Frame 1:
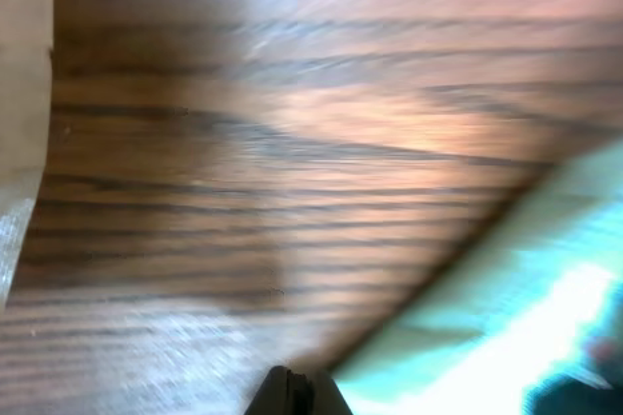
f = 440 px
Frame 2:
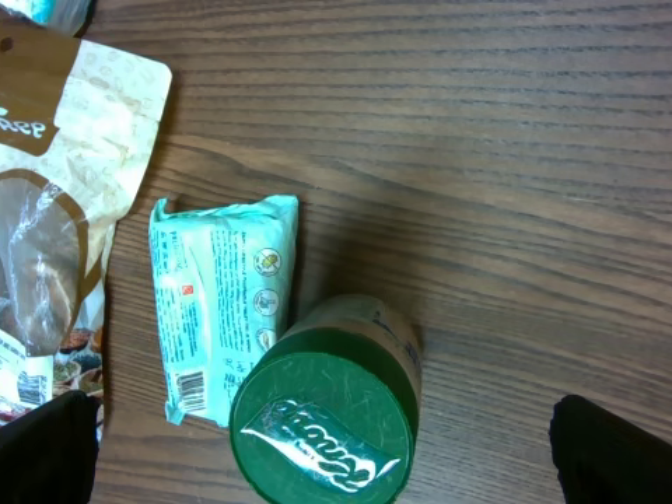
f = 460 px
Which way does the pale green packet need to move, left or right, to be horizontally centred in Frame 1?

left

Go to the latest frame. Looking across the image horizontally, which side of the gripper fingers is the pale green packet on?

left

